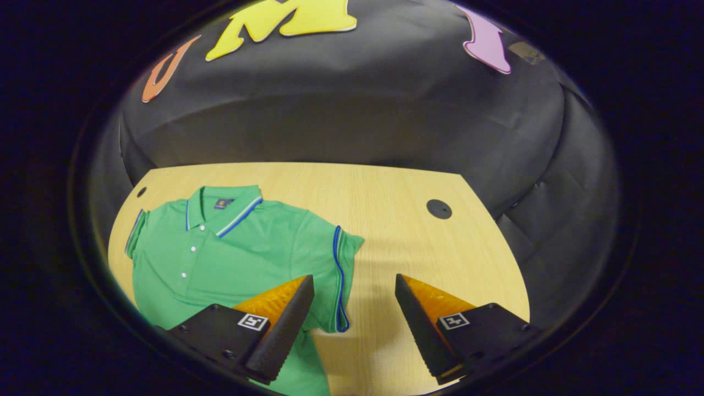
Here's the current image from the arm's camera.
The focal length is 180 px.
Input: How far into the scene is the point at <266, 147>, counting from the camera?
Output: 0.35 m
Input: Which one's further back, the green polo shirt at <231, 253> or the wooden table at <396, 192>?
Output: the wooden table
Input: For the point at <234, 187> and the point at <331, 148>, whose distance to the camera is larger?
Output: the point at <331, 148>
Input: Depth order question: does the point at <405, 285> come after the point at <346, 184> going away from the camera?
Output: no
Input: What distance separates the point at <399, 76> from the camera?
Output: 0.24 m
